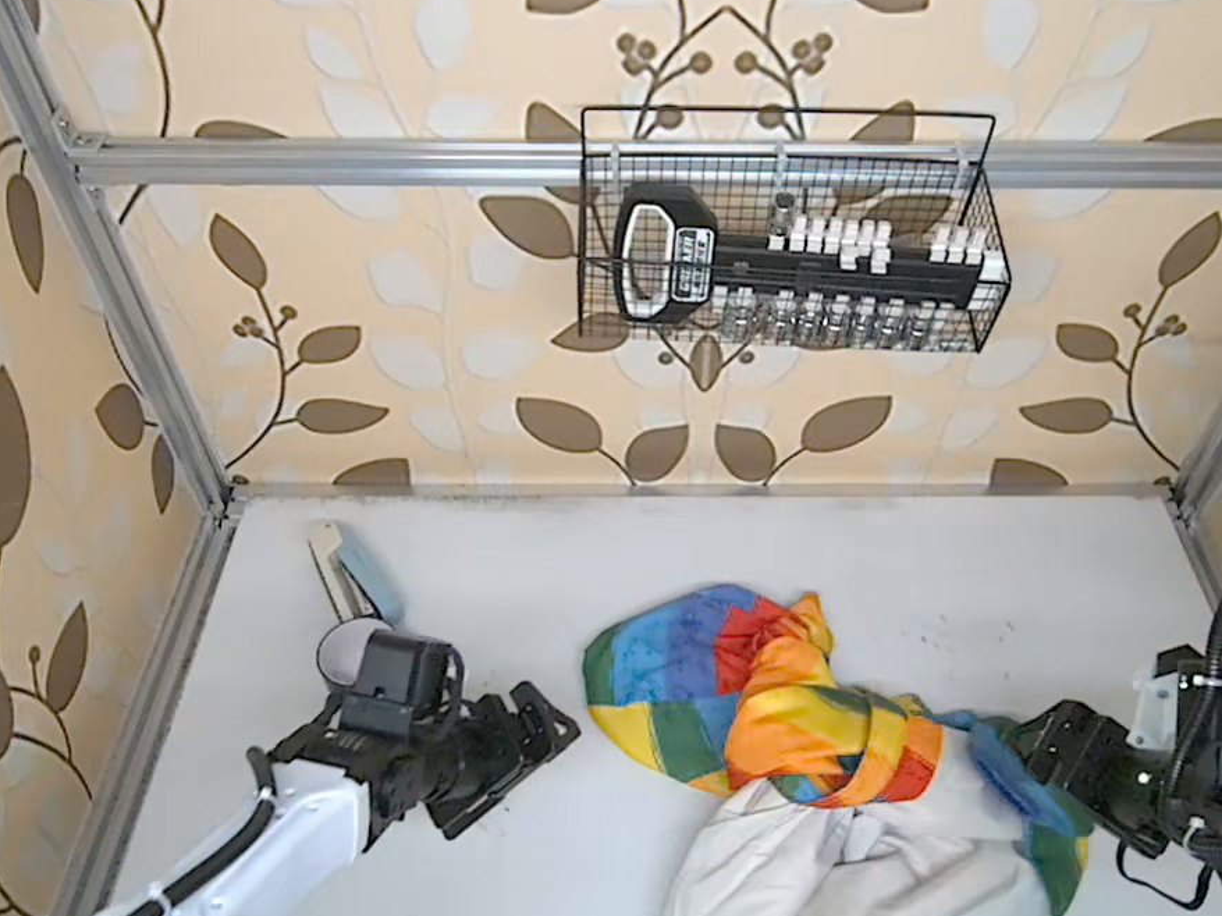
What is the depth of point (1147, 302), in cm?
106.8
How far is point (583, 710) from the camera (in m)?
1.032
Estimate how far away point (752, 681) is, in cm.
100.3
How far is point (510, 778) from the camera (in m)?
0.786
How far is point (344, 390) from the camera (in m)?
1.150
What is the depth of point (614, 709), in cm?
101.4
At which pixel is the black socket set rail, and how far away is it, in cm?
(803, 280), 85.0 cm
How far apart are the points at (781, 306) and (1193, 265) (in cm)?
47.5
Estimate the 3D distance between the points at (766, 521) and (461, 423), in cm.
38.1
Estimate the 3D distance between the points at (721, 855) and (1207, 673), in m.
0.409
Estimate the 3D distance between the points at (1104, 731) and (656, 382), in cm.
61.2
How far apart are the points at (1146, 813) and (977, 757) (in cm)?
20.9
